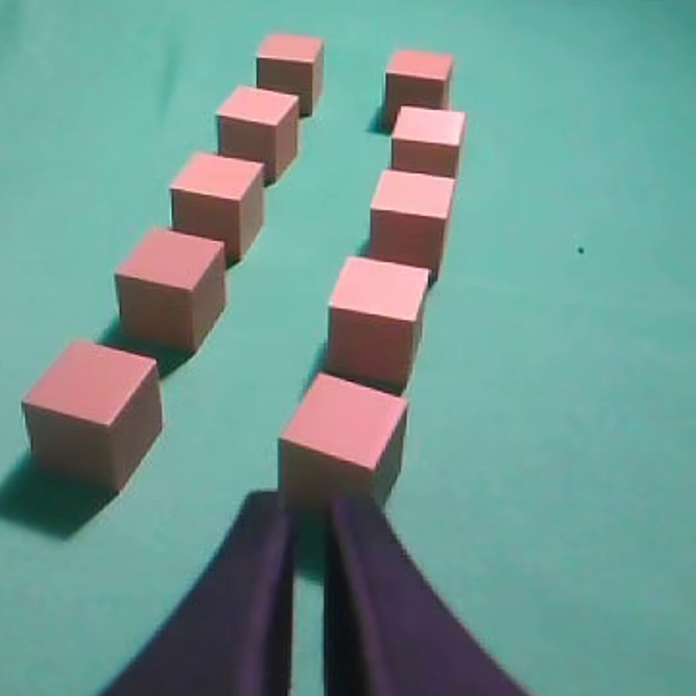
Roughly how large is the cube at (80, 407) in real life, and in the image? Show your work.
Physical size ≈ 4.4 cm
Edges: (28, 392), (159, 432)
Size in the image = √((159 - 28)² + (432 - 392)²) = 137 px
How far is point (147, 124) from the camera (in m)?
0.471
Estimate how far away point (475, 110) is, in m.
0.492
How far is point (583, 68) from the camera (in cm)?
53.7
